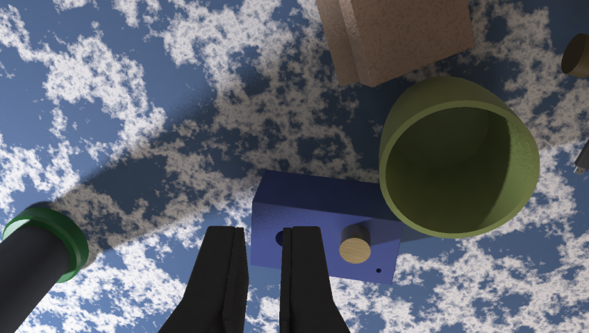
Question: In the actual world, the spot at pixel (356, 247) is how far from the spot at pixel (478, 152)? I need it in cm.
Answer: 13.8

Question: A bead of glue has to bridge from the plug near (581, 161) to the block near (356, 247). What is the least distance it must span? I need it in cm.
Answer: 14.8

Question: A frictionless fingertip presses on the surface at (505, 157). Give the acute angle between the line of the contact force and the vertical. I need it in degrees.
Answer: 84

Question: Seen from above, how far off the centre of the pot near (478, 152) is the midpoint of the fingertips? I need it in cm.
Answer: 12.4

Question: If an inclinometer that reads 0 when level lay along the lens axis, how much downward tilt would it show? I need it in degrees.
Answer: 63

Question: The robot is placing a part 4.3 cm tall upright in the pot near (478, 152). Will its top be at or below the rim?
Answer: Yes

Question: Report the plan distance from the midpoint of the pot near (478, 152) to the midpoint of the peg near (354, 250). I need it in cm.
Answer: 10.6

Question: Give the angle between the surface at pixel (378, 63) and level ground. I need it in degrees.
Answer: 25

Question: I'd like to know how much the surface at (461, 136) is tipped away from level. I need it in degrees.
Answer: 0

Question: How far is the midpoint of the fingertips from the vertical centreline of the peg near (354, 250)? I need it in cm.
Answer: 16.8

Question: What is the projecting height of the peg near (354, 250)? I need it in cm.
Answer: 2.0

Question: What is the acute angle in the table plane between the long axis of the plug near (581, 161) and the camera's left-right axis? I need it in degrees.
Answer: 75

